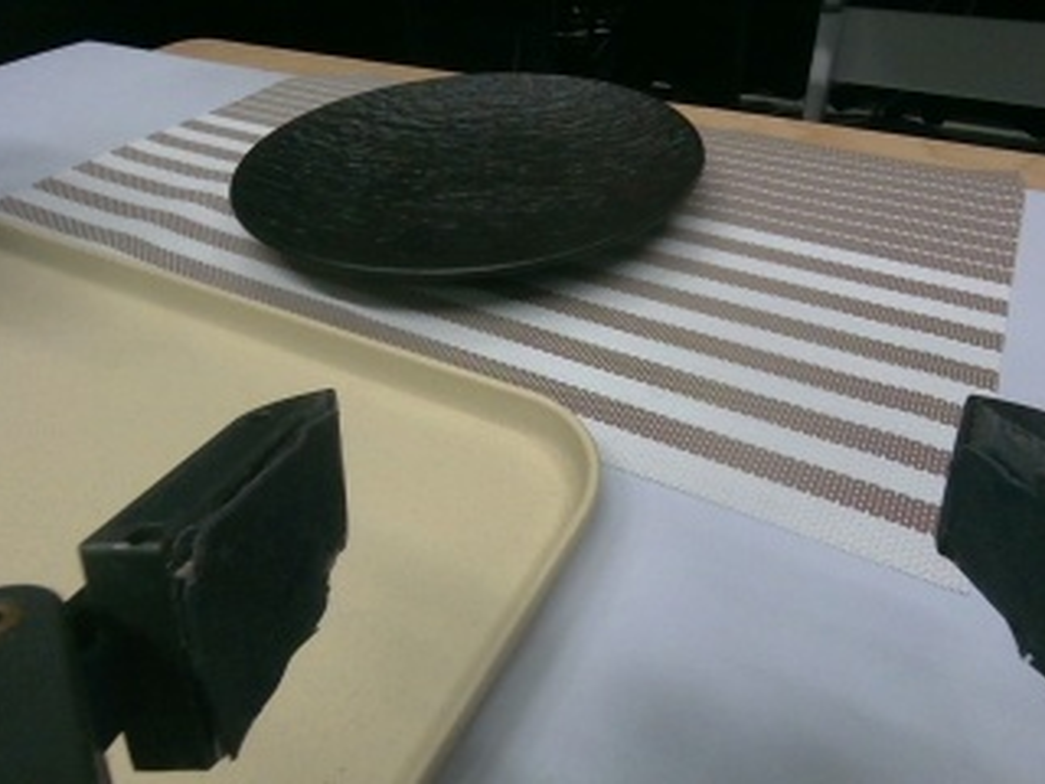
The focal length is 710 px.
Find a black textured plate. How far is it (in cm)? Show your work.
Pixel: (468, 164)
Endpoints: (233, 174), (700, 174)
Apparent size = 700 − 233 = 467 px
Physical size ≈ 20.3 cm
Distance = focal length × physical size / apparent size = 710 × 20.3 / 467 = 30.9 cm
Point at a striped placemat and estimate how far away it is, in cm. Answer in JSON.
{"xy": [840, 328], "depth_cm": 25.2}
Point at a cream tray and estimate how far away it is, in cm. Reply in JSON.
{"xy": [40, 406], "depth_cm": 23.0}
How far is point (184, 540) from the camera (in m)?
0.06
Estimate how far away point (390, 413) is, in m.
0.22
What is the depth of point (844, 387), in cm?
22.8
